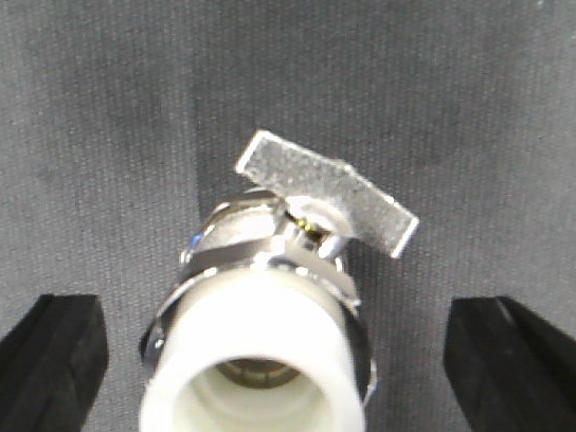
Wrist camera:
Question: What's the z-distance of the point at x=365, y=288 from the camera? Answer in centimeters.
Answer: 18.4

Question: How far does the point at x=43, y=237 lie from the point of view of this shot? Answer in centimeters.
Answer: 18.0

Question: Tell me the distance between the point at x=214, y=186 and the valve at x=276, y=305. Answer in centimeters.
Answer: 8.4

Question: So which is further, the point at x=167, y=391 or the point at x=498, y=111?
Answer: point at x=498, y=111

